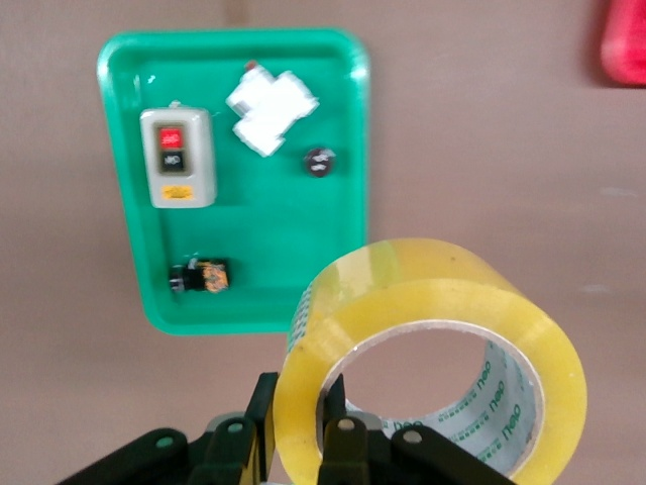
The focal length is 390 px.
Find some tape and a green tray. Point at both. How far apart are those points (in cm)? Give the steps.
Tape: pixel (519, 418), depth ≈ 14.2 cm
Green tray: pixel (281, 222), depth ≈ 46.2 cm
Difference across the image ≈ 15.4 cm
Depth difference = 46.2 − 14.2 = 32.0 cm
Straight-line distance = √(difference across the image² + depth difference²) = √(15.4² + 32.0²) = 35.5 cm
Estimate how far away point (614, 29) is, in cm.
39.4
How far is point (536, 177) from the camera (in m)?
0.455
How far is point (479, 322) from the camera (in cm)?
12.3
